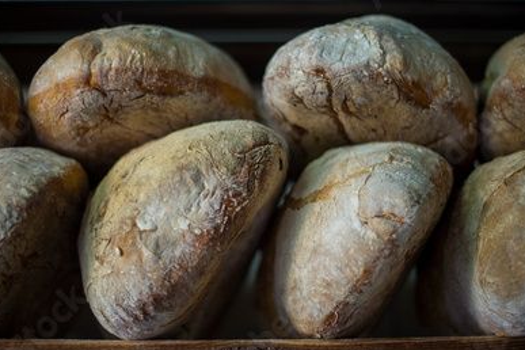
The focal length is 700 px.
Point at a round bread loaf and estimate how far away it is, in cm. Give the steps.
Position in the image: (130, 92)
Edges: (30, 109), (242, 73)
Size in the image = √((242 - 30)² + (109 - 73)²) = 215 px
Physical size ≈ 22.0 cm
Distance from the camera = focal length × physical size / size in the image = 700 × 22.0 / 215 = 71.6 cm
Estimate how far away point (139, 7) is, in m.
0.907
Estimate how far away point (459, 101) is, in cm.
70.0
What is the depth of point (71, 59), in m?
0.699
